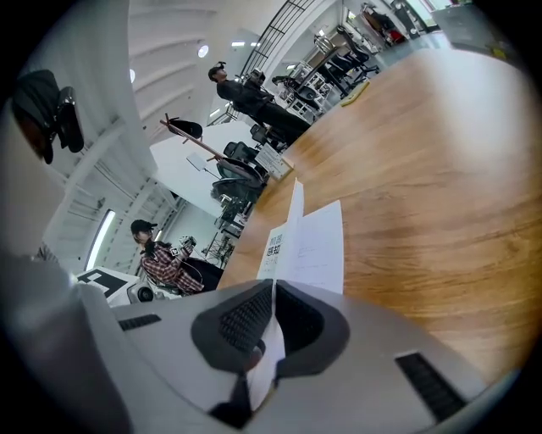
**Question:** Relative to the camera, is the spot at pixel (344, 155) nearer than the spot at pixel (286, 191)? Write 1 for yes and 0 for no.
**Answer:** 1

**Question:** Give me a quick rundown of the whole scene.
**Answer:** A tilted fisheye view looks across a wooden tabletop, with a folded white sheet at the gripper's dark fingers. Two people in caps are off to the left, one in dark clothes and one in a plaid shirt. Behind them is a bright workspace with office chairs, equipment and a high white ceiling.

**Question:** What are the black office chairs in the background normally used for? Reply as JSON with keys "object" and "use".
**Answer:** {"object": "office chair", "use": "sitting on while working"}

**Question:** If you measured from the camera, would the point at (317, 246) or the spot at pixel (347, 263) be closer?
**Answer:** the spot at pixel (347, 263)

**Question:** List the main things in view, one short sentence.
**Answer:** A wooden table, a folded white sheet, a dark two-fingered gripper, two people in caps, office chairs and ceiling lights.

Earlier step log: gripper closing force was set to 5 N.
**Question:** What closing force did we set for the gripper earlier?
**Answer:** 5 N

